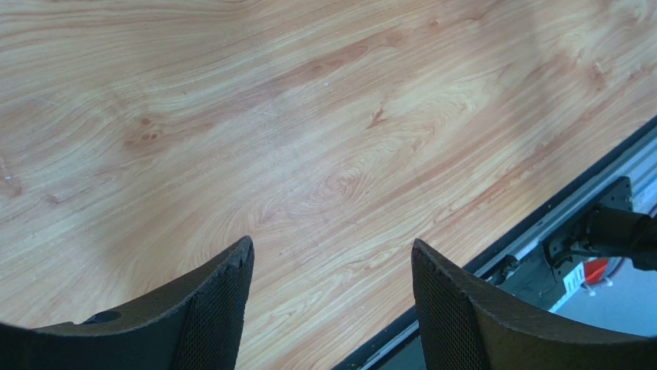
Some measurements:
Guess how far the spot at pixel (183,128) is from the lens. (Unit: inches) A rough figure will do. Return JSON. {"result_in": 11}
How far away from the viewer does the spot at pixel (302,264) sit, in inches? A rough figure will do. Return JSON. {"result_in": 13}
Okay, how far behind the spot at pixel (192,286) does the spot at pixel (92,229) sit, in inches? A rough figure will do. Return JSON. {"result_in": 7}
Is the spot at pixel (535,330) nearer than 4 inches to the camera or not? Return JSON. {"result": true}
